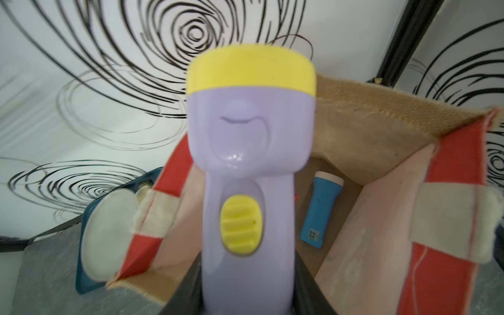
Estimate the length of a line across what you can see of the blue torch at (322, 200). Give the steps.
Real span ≈ 11.4 cm
Edges: (311, 245), (330, 174)
Span in pixels = √((330 − 311)² + (245 − 174)²) = 73 px
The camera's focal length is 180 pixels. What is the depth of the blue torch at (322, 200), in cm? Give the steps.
Depth = focal length × real span / span in pixels = 180 × 11.4 / 73 = 28.1 cm
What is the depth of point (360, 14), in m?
0.26
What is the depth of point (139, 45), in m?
0.23
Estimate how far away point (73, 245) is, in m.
0.52
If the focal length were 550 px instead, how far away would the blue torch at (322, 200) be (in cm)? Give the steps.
Depth = focal length × real span / span in pixels = 550 × 11.4 / 73 = 85.9 cm
